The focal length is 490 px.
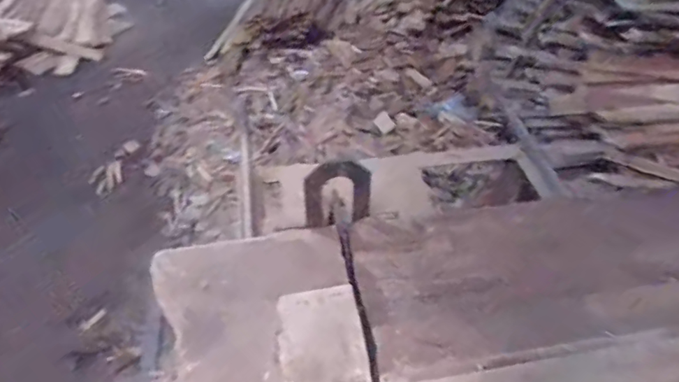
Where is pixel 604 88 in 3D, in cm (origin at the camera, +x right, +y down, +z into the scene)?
(80.8, -31.2, 150.8)

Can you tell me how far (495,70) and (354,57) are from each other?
815 mm

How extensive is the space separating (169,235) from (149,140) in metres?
0.662

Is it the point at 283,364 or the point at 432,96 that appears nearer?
the point at 283,364

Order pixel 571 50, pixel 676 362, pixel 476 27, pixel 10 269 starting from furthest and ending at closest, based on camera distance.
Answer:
pixel 476 27 → pixel 10 269 → pixel 571 50 → pixel 676 362

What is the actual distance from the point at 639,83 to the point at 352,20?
1.687m

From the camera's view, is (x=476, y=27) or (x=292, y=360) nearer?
(x=292, y=360)

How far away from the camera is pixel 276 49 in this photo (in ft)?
9.007

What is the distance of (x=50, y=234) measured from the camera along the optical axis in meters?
2.032

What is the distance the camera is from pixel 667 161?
52.32 inches

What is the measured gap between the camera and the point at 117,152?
2564mm

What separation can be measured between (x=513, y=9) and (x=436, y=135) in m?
0.629

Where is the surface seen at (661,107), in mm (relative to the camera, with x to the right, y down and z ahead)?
(990, -256, 1519)

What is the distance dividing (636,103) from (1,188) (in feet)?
8.465

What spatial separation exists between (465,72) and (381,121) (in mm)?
490

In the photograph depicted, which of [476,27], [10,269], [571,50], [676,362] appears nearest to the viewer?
[676,362]

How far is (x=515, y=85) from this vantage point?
189.9cm

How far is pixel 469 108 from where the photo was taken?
224.3 centimetres

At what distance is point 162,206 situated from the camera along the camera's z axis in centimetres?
217.5

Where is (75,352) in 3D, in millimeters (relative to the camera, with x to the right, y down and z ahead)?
(-912, 559, 1710)

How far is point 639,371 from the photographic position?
879 millimetres

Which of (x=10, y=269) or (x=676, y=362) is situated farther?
(x=10, y=269)

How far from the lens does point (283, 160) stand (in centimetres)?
237.8
